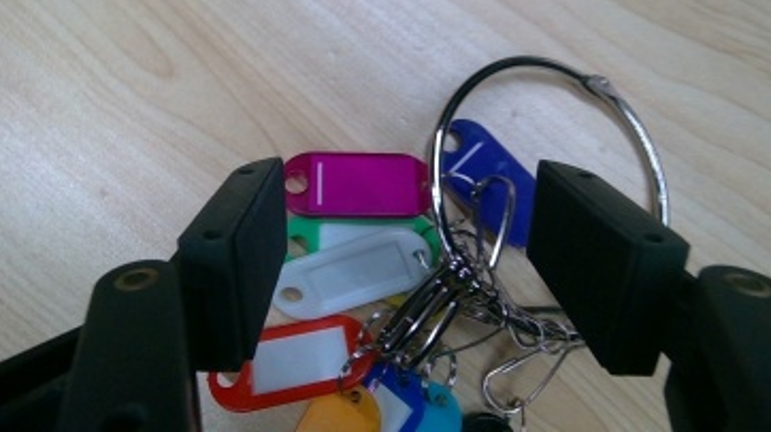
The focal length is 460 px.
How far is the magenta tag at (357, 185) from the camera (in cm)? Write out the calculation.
Actual size ≈ 2.0 cm
Endpoints: (357, 154), (357, 218)
Size in the image = 218 - 154 = 64 px
Depth = focal length · actual size / size in the image = 460 · 2.0 / 64 = 14.4 cm
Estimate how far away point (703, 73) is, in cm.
16.3
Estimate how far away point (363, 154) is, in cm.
14.3
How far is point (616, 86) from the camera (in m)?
0.159
